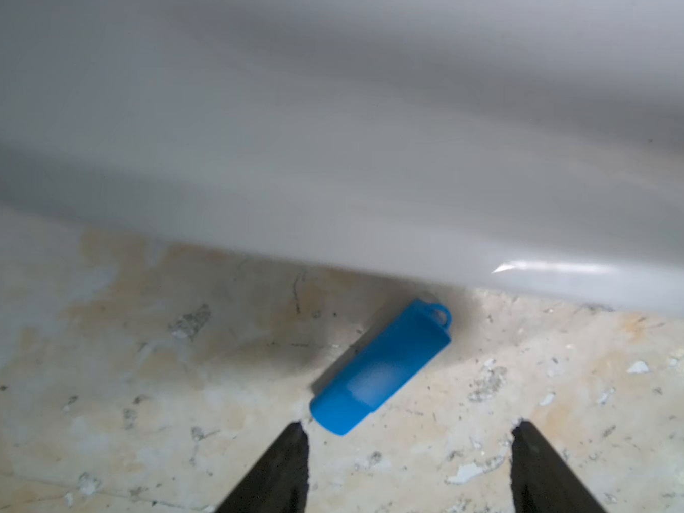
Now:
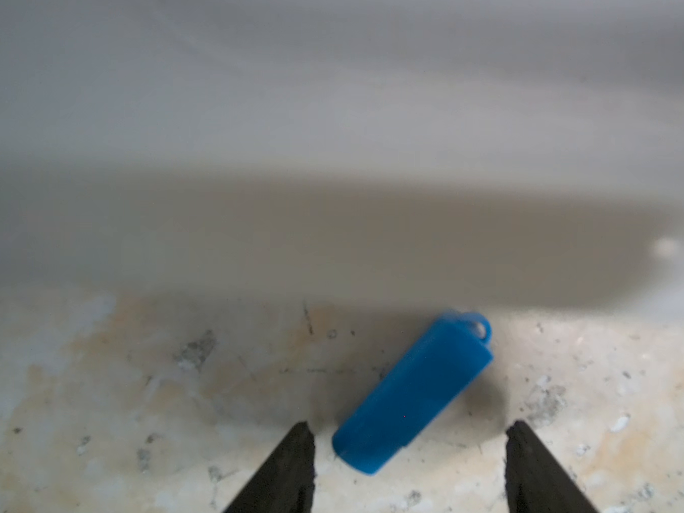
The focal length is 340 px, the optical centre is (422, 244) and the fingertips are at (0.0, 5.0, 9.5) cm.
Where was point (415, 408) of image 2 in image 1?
[384, 381]
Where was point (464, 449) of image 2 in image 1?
[421, 416]
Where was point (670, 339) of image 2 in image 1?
[589, 334]
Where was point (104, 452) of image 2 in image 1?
[91, 411]
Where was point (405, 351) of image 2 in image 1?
[378, 332]
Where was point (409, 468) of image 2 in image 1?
[373, 432]
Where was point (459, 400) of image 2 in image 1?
[420, 376]
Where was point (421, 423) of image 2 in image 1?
[388, 394]
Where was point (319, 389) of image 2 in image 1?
[301, 361]
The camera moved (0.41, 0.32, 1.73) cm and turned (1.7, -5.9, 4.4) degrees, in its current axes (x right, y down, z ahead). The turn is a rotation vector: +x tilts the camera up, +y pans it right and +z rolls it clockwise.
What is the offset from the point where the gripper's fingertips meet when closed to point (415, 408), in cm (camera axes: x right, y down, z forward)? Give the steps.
Match in image 1: (384, 381)
Lens distortion: small
With the camera's turn undone = (384, 381) rotated by (-1.7, 5.9, -4.4) degrees = (430, 393)
Disparity in x = 430 - 415 = 15 px
Pixels from centre = 430 - 422 = 8 px
Depth = (focal length * move right - pixels from centre * move ahead) / disparity = (340 * 0.41 - 8 * 1.73) / 15 = (139.4 - 13.84) / 15 = 125.56 / 15 = 8.4 cm
Right of the camera ~ -0.2 cm
Down from the camera ~ 3.8 cm
From the fingertips = (right, down, depth) - fingertips = (-0.2, 3.8, 8.4) - (0.0, 5.0, 9.5) = (-0.2, -1.2, -1.1) cm
Would the fingertips close on that exact spot? maybe
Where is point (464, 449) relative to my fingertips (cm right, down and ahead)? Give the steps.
Match in image 1: (421, 416)
Lens distortion: small
With the camera's turn undone = (421, 416) rotated by (-1.7, 5.9, -4.4) degrees = (470, 428)
Disparity in y = 428 - 449 = -21 px
Pixels from centre = 428 - 244 = 184 px
Depth = (focal length * move down - pixels from centre * move ahead) / disparity = (340 * 0.32 - 184 * 1.73) / (-21) = (108.8 - 318.32) / (-21) = -209.52 / (-21) = 10.0 cm
Right of the camera ~ 1.2 cm
Down from the camera ~ 5.6 cm
From the fingertips = (right, down, depth) - fingertips = (1.2, 5.6, 10.0) - (0.0, 5.0, 9.5) = (1.2, 0.6, 0.5) cm
Would the fingertips close on that exact spot? yes
